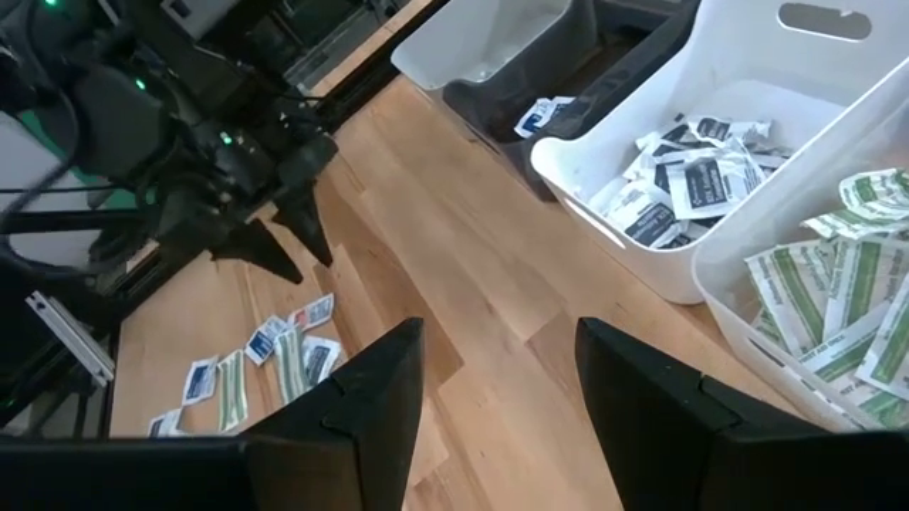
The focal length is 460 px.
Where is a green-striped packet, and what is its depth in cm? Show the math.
Pixel: (787, 268)
Opposite edges: (782, 246), (820, 342)
Size in the image = sqrt((820 - 782)^2 + (342 - 246)^2) = 103 px
True size ≈ 5.1 cm
Distance from the camera = focal length * true size / size in the image = 460 * 5.1 / 103 = 22.8 cm
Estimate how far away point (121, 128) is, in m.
0.277
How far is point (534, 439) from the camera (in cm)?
29.4
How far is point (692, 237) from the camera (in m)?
0.295
